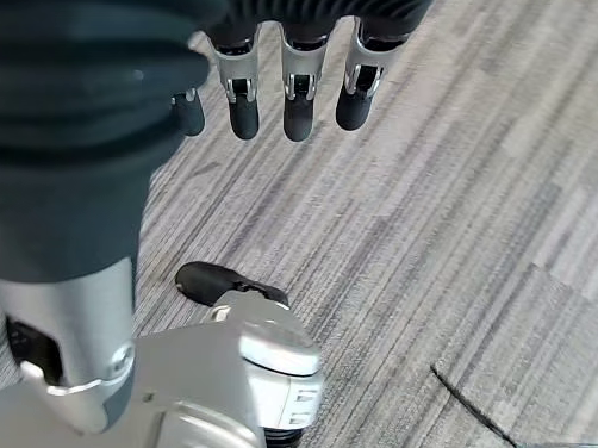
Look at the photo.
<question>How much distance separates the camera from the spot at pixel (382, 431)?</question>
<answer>590 millimeters</answer>
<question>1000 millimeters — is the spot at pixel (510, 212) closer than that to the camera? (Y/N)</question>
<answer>Y</answer>
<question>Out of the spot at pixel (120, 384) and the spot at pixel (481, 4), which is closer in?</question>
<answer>the spot at pixel (120, 384)</answer>
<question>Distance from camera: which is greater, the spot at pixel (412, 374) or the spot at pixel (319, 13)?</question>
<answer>the spot at pixel (412, 374)</answer>
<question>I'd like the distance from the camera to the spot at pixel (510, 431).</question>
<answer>610 millimeters</answer>
